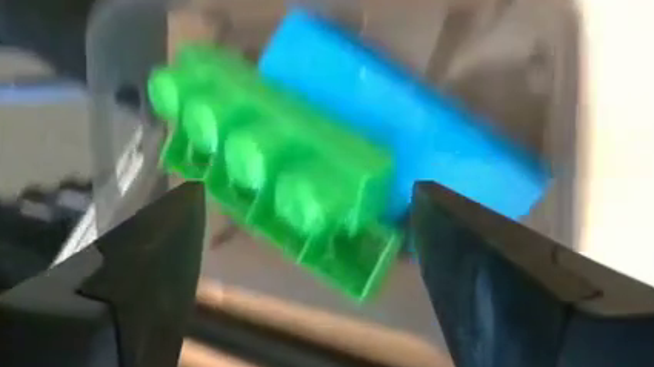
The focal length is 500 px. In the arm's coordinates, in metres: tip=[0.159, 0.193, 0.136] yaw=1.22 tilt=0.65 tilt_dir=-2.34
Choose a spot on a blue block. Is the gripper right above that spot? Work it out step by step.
Blue block: pixel (317, 63)
Where the gripper would land: (442, 139)
Offset right in the picture: about -0.053 m
Offset up in the picture: about 0.029 m
Picture right, in the arm's axes = (cos(yaw), sin(yaw)) = (cos(1.22), sin(1.22)) = (0.344, 0.939)
Picture up, in the arm's axes = (-sin(yaw), cos(yaw)) = (-0.939, 0.344)
Move = offset right * picture right + offset up * picture up = -0.053 * (0.344, 0.939) + 0.029 * (-0.939, 0.344) = (-0.045, -0.040) m
Target = tip + move = (0.159, 0.193) + (-0.045, -0.040) = (0.114, 0.153) m
Length of the move = sqrt((-0.045)^2 + (-0.040)^2) = 0.060 m
Lined up (within 0.02 m)? 0.060 >= 0.02, so no
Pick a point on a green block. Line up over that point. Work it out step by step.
Green block: pixel (294, 174)
Where the gripper would land: (442, 139)
Offset right in the picture: about -0.048 m
Offset up in the picture: about -0.014 m
Picture right, in the arm's axes = (cos(yaw), sin(yaw)) = (cos(1.22), sin(1.22)) = (0.344, 0.939)
Picture up, in the arm's axes = (-sin(yaw), cos(yaw)) = (-0.939, 0.344)
Move = offset right * picture right + offset up * picture up = -0.048 * (0.344, 0.939) + (-0.014) * (-0.939, 0.344) = (-0.003, -0.050) m
Target = tip + move = (0.159, 0.193) + (-0.003, -0.050) = (0.156, 0.143) m
Length of the move = sqrt((-0.003)^2 + (-0.050)^2) = 0.050 m
Lined up before moving (within 0.02 m)? 0.050 >= 0.02, so no
